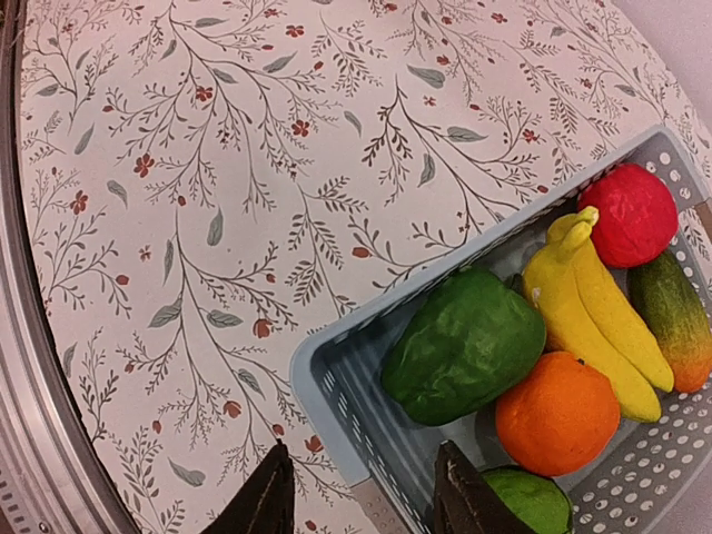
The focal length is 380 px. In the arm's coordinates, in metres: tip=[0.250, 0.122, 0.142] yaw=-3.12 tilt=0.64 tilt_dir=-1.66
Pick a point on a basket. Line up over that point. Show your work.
Basket: pixel (649, 472)
Spot straight below the gripper: (349, 410)
Offset right in the picture ≈ 0.194 m
Offset up in the picture ≈ -0.070 m
Picture right, in the arm's axes = (cos(yaw), sin(yaw)) = (cos(-3.12), sin(-3.12)) = (-1.000, -0.022)
Picture up, in the arm's axes = (-sin(yaw), cos(yaw)) = (0.022, -1.000)
Move = offset right × picture right + offset up × picture up = 0.194 × (-1.000, -0.022) + (-0.070) × (0.022, -1.000) = (-0.196, 0.066) m
Target = tip + move = (0.250, 0.122) + (-0.196, 0.066) = (0.054, 0.188) m
Distance to move = √((-0.196)² + 0.066²) = 0.207 m
Lined up to begin with (within 0.02 m)? 0.207 ≥ 0.02, so no
